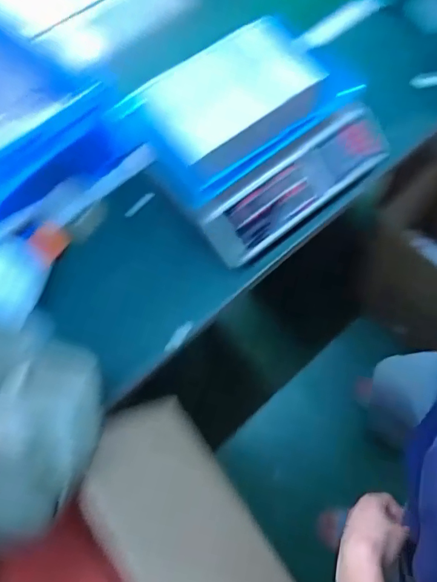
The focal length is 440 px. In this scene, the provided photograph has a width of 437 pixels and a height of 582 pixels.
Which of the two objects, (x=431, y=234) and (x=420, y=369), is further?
(x=431, y=234)

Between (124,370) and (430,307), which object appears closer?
(124,370)

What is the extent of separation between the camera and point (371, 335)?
140.4 cm

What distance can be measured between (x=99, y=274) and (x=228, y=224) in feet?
0.931

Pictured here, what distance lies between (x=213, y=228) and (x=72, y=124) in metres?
0.289

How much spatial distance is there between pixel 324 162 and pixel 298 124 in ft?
0.286

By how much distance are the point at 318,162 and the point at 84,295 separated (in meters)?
0.479

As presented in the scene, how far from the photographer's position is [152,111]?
27.35 inches

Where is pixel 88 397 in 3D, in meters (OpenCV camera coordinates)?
(-0.161, 0.132, 0.607)

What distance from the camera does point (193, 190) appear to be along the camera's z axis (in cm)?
67.1

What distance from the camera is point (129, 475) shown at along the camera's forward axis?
2.042 ft

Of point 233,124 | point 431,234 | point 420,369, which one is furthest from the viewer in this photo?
point 431,234

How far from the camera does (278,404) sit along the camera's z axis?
1.343 meters

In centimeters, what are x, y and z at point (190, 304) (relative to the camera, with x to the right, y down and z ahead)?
(-4.7, 1.9, 89.5)

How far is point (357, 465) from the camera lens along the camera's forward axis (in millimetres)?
1291

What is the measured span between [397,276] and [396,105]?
1.842 ft

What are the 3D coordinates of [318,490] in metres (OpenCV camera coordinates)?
(0.288, 0.546, 1.256)

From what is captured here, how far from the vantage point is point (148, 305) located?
2.884 ft

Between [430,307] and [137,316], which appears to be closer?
[137,316]

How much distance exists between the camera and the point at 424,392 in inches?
30.27

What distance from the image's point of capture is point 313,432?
4.332 ft

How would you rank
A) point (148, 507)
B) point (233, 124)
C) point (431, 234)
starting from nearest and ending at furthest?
point (148, 507) → point (233, 124) → point (431, 234)

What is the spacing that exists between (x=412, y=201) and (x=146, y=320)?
2.607 ft
